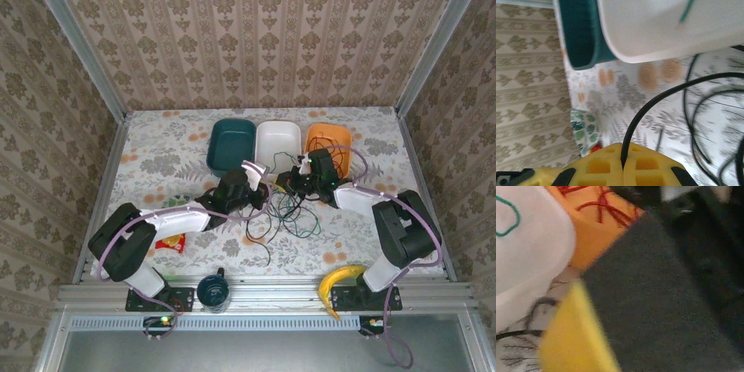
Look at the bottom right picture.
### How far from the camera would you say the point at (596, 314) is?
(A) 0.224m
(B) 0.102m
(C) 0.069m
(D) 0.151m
(B)

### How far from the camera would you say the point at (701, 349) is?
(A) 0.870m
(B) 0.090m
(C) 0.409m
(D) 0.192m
(B)

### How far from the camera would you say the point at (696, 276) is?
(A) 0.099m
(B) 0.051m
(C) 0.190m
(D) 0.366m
(A)

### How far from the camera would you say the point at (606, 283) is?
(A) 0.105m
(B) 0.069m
(A)

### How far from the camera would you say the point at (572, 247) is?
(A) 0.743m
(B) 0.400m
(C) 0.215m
(C)

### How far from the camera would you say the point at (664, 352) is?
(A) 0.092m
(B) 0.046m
(A)

